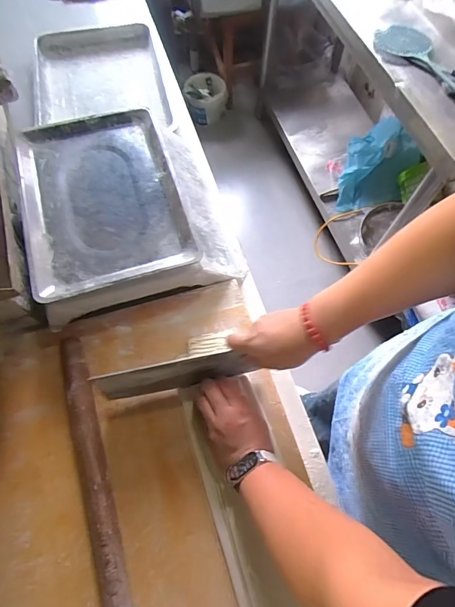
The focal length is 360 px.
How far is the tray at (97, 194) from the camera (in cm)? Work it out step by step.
Opposite edges: (70, 120), (116, 282)
Physical size ≈ 27.0 cm
Apparent size = √((116 - 70)² + (282 - 120)²) = 168 px
Depth = focal length · physical size / apparent size = 360 · 27.0 / 168 = 57.9 cm
